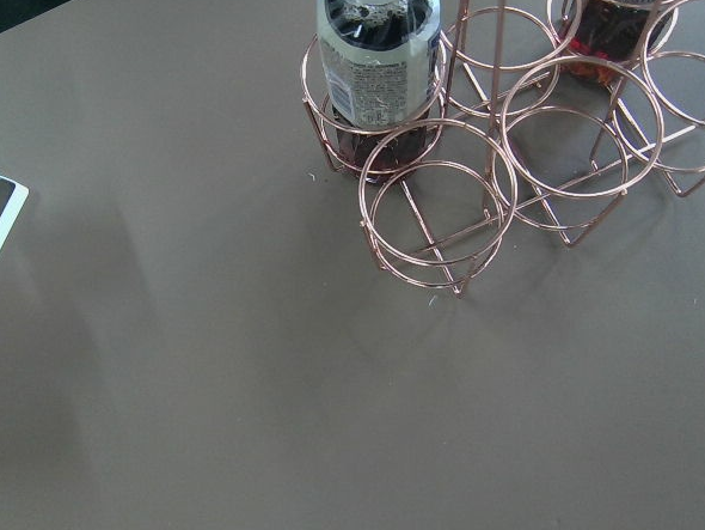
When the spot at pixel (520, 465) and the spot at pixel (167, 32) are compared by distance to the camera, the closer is the spot at pixel (520, 465).
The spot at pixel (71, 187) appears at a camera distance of 471 millimeters.
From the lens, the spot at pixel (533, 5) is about 460 millimeters away.
